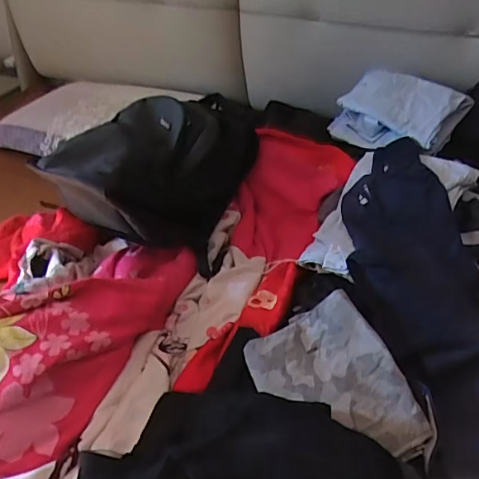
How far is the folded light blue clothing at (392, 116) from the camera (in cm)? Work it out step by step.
Edge pixels: (337, 99), (451, 134)
True size ≈ 28.1 cm
Size in pixels = √((451 - 337)² + (134 - 99)²) = 119 px
Focal length ≈ 490 px
Distance from the camera = focal length × true size / size in pixels = 490 × 28.1 / 119 = 115.7 cm
